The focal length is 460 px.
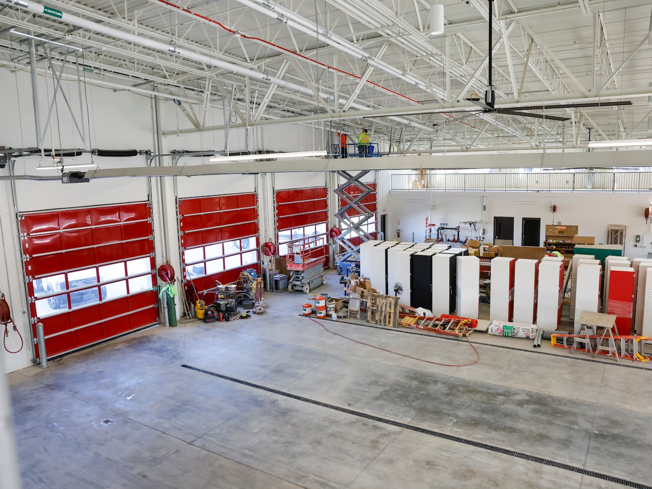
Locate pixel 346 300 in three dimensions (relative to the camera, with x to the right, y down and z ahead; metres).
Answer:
(0.70, 1.87, 15.53)

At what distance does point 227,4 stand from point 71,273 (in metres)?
8.36

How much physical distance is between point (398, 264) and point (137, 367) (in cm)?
800

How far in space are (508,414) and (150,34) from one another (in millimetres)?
9246

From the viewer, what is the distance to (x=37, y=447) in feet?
26.5

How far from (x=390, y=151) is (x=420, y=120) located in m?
1.97

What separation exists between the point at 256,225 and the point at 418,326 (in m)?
8.01

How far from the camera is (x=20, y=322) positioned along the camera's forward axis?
11.5 meters

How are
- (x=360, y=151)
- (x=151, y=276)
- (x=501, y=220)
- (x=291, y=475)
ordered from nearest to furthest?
(x=291, y=475) < (x=151, y=276) < (x=360, y=151) < (x=501, y=220)

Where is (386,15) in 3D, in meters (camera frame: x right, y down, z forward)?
(1.03, -3.87, 7.81)

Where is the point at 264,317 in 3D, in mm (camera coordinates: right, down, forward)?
(-1977, 2354, 15040)

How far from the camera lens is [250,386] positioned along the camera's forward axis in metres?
10.1

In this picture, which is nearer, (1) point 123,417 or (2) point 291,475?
(2) point 291,475

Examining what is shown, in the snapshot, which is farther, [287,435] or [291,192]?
[291,192]

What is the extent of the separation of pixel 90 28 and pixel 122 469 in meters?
6.71

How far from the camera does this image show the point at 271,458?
24.5 ft

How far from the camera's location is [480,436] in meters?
7.84

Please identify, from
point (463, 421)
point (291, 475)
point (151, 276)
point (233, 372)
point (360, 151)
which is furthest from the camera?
point (360, 151)

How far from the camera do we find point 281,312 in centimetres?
1552

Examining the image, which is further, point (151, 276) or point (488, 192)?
point (488, 192)

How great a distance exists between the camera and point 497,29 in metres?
8.37

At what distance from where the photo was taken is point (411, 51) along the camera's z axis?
9896 mm

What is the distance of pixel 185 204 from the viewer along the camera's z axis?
50.5ft
